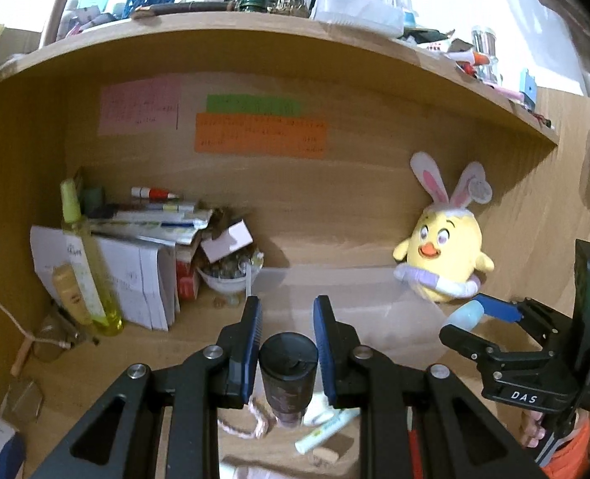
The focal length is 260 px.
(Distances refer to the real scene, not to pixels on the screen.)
Going straight from the spot at pixel (425, 154) to the spot at pixel (89, 356) covers 62.6 centimeters.
Relative to the camera, the spot at pixel (89, 356) sits at a depth of 23.4 centimeters.
The actual distance between the spot at pixel (329, 214) and the spot at pixel (221, 60) is close to 31.2 centimeters.
Going straight from the spot at pixel (306, 252) to the spot at pixel (198, 135) covers 28.5 centimeters.
